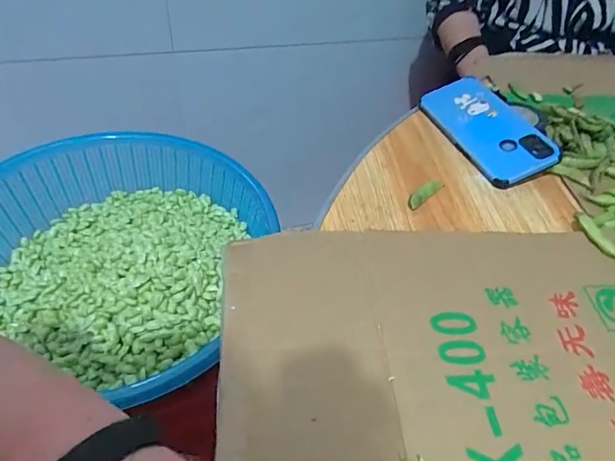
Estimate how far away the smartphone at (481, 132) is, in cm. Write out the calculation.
Edge pixels: (446, 85), (535, 175)
True size parallel to the image plane ≈ 14.1 cm
Size in the image = √((535 − 446)² + (175 − 85)²) = 127 px
Focal length ≈ 460 px
Depth = focal length × true size ÷ size in the image = 460 × 14.1 ÷ 127 = 51.1 cm
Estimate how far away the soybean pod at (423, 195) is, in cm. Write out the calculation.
Edge pixels: (409, 208), (440, 181)
True size parallel to the image plane ≈ 4.0 cm
Size in the image = √((440 − 409)² + (208 − 181)²) = 41 px
Depth = focal length × true size ÷ size in the image = 460 × 4.0 ÷ 41 = 44.9 cm
